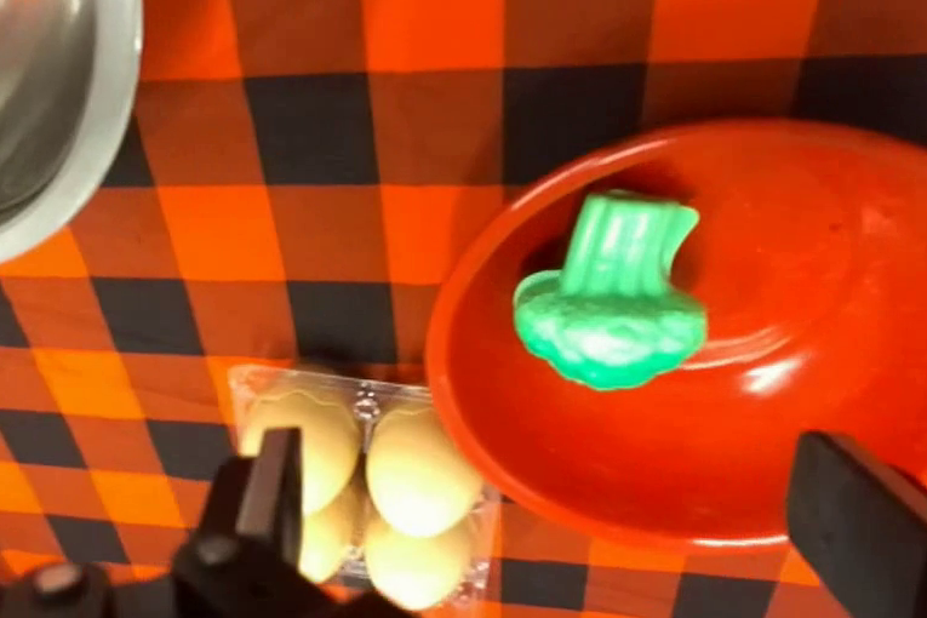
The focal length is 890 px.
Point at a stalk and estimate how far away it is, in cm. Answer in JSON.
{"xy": [627, 242], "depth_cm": 25.9}
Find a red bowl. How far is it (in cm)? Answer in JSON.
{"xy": [882, 407], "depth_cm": 27.5}
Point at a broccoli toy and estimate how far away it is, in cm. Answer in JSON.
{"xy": [608, 293], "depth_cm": 26.1}
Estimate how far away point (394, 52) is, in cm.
26.3
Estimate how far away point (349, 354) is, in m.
0.347
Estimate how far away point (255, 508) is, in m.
0.129
